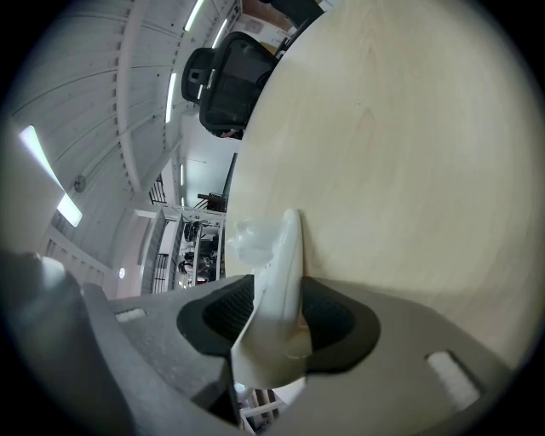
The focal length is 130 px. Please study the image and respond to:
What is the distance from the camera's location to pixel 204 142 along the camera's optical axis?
11.887 ft

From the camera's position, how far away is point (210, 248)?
6.699 ft

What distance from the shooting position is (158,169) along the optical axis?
7.726 feet

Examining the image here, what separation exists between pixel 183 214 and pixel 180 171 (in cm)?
316.8

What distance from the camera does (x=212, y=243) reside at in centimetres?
208.1

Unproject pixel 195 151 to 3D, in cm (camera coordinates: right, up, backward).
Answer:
(-273.9, 213.9, -371.6)

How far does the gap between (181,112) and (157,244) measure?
3844mm

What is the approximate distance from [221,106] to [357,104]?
2.005 ft

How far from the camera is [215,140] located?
3.678m

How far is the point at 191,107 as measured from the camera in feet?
10.193

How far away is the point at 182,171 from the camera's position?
404.5 centimetres

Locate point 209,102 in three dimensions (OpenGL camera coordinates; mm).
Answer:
(-278, 464, -401)

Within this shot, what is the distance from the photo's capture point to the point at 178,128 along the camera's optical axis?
116.91 inches

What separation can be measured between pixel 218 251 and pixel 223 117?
6.210 ft

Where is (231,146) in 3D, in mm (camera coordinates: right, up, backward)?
(-1523, 2312, -3960)

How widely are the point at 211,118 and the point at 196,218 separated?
2043 mm

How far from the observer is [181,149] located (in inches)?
137.70
